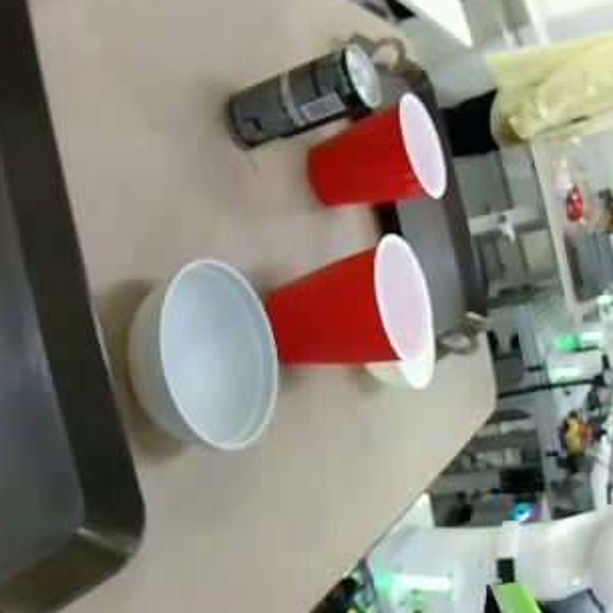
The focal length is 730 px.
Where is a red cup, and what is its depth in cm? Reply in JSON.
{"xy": [388, 157], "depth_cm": 56.3}
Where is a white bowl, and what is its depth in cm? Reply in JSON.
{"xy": [201, 342], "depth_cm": 46.2}
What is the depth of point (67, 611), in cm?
34.7
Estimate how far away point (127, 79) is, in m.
0.457
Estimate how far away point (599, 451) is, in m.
2.413
